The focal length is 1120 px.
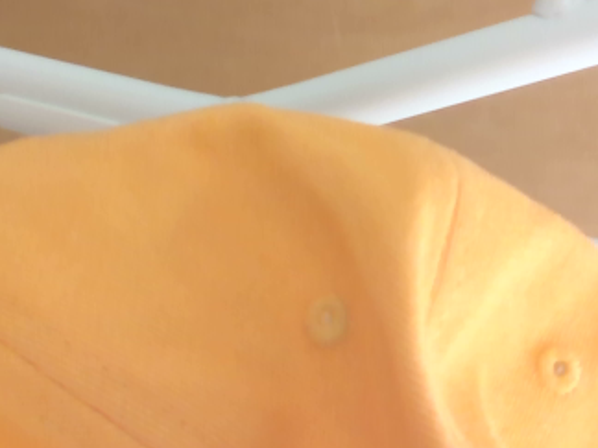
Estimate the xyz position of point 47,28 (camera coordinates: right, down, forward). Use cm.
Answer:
(-39.4, -30.6, 173.2)

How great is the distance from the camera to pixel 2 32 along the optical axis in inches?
68.94

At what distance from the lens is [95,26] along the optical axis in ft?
5.628

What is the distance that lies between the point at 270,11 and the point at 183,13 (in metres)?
0.136

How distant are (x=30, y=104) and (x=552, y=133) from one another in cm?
135.1

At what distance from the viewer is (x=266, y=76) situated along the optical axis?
66.54 inches

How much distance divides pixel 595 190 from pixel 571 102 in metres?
0.132

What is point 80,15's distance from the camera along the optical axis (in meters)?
1.714

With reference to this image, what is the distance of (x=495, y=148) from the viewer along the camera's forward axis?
1.639 m

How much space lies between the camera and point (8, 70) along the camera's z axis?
34.0 centimetres

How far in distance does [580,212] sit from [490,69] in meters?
1.364

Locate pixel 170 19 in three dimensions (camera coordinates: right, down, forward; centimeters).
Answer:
(-19.6, -31.3, 168.8)

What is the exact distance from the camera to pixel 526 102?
1.612m

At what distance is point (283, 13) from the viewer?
5.411ft

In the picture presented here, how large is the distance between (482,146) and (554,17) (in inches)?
53.69

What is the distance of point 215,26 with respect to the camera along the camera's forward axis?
66.07 inches

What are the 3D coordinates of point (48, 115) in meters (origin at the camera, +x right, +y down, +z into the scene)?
(-0.076, -0.033, 0.337)
